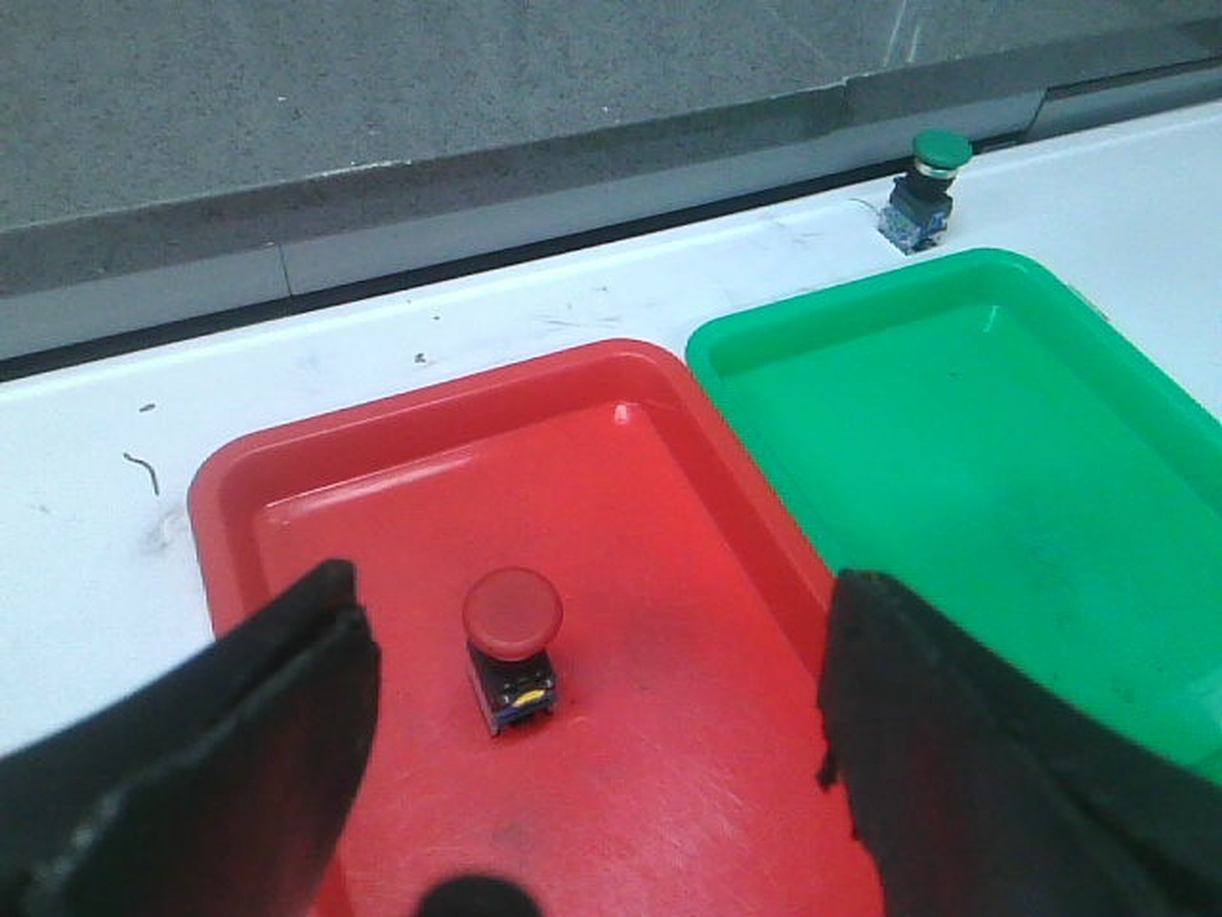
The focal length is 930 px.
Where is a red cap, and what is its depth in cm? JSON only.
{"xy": [510, 612], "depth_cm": 35.8}
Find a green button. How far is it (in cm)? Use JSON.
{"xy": [940, 148], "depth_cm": 61.3}
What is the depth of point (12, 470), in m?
0.475
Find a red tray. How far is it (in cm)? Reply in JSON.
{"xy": [663, 793], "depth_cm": 39.1}
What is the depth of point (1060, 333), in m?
0.591
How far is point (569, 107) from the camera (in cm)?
56.5
